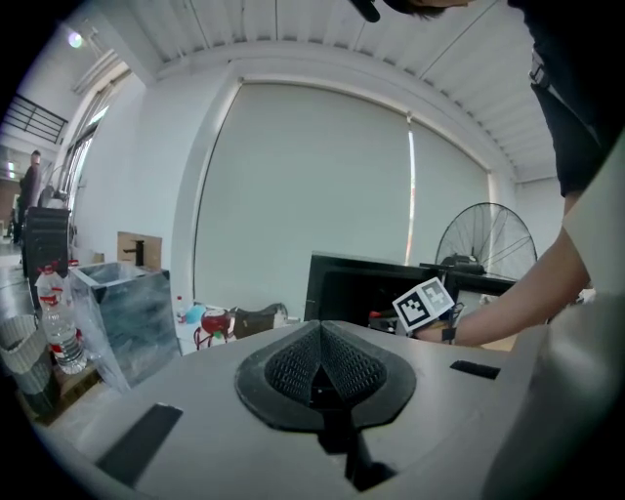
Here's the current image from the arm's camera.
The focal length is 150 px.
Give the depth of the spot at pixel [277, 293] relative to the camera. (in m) 1.057 m
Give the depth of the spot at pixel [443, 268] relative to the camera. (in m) 0.326 m
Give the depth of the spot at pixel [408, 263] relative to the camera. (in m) 1.170 m
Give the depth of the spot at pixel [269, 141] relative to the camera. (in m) 0.974 m
